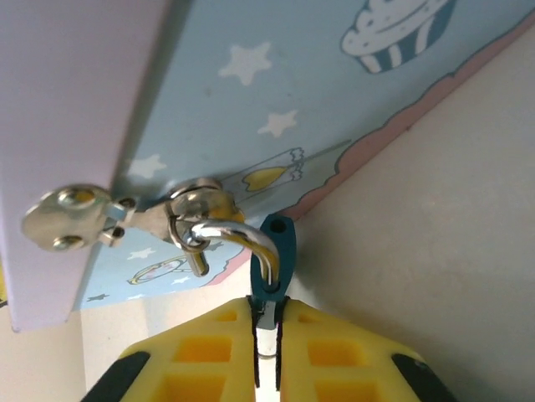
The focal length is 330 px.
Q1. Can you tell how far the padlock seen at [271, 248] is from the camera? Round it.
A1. ~3 inches

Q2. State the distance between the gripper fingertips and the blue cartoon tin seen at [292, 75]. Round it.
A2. ~3 inches

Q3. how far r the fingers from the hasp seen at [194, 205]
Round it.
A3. ~2 inches

